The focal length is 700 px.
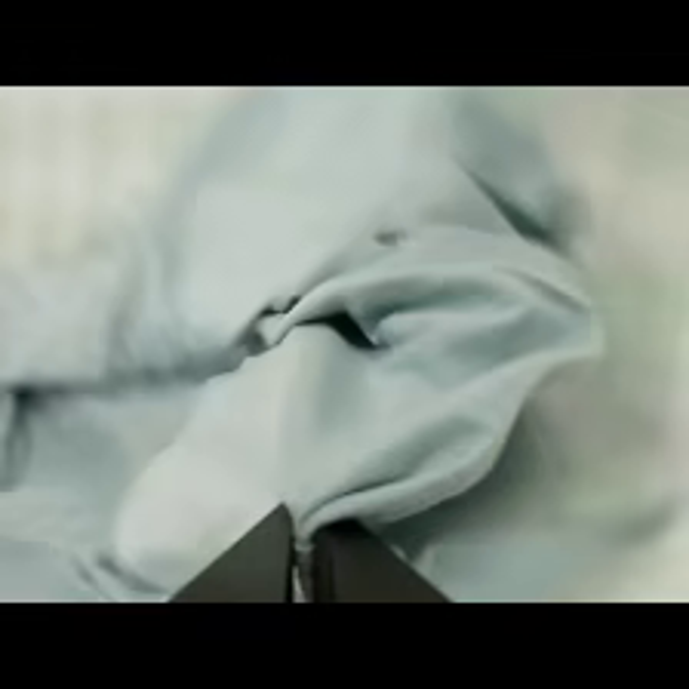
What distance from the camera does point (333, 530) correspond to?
0.167 metres

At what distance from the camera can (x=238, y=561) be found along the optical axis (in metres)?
0.149

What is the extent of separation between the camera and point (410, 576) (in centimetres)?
14.2

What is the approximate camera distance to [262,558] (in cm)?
15.1
